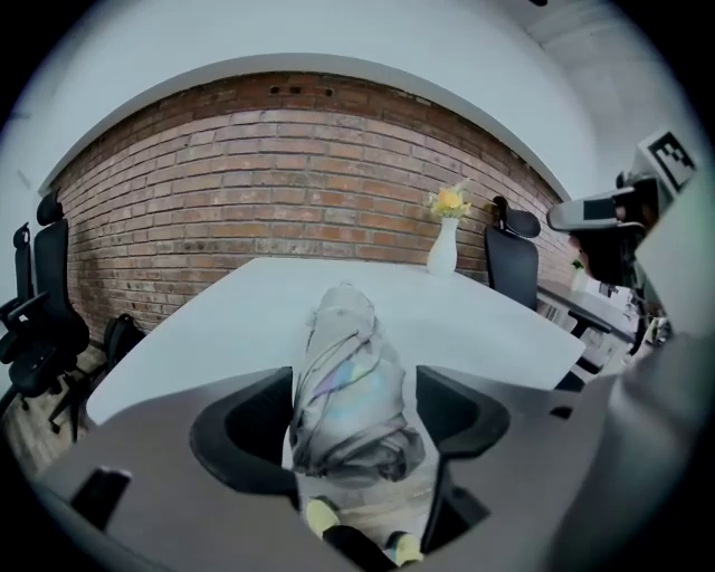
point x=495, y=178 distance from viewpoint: 63 centimetres.
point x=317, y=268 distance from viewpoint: 51 centimetres.
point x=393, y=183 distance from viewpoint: 57 centimetres.
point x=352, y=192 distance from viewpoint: 56 centimetres.
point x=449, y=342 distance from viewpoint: 23 centimetres.
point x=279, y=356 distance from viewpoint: 18 centimetres.
